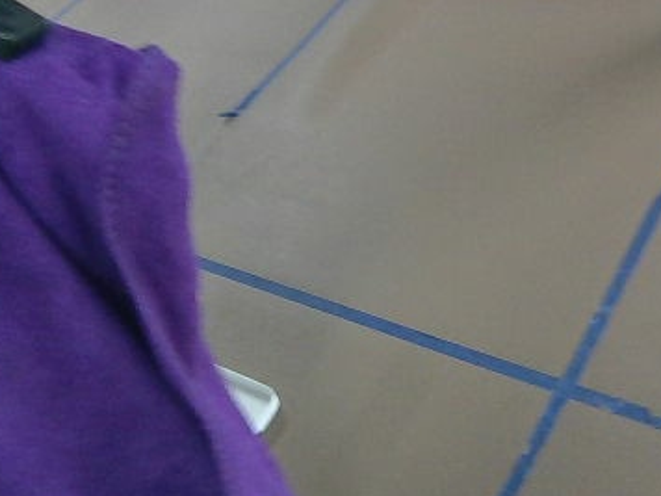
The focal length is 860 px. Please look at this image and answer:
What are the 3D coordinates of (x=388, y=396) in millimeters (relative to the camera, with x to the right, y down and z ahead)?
(36, 92, 535)

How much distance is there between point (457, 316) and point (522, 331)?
0.045m

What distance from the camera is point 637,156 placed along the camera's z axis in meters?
0.610

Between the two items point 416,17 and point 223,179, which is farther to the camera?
point 416,17

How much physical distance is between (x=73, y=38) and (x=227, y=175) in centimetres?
48.0

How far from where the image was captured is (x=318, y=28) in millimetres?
866

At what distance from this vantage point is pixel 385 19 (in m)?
0.841

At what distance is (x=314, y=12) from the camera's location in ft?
2.927

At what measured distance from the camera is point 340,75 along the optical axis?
79.6 cm

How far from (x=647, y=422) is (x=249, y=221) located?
34.6 cm

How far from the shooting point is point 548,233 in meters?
0.586

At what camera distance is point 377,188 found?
672mm

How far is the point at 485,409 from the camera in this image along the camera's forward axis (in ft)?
1.666

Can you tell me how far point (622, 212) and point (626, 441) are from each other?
0.174 m

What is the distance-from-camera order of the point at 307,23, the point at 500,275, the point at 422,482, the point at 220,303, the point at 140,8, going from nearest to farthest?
the point at 422,482 < the point at 500,275 < the point at 220,303 < the point at 307,23 < the point at 140,8

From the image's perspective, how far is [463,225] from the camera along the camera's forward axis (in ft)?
2.022

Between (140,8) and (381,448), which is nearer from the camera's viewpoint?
(381,448)

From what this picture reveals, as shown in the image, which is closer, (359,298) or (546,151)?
(359,298)

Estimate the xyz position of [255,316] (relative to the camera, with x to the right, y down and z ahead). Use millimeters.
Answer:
(-54, 49, 617)

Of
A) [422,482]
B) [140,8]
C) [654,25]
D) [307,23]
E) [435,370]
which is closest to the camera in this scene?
[422,482]

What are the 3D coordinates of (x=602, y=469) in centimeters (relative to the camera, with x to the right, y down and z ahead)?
(14.5, 11.8, 46.1)

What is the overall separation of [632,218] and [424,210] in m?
0.148

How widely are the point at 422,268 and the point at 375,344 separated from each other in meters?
0.069
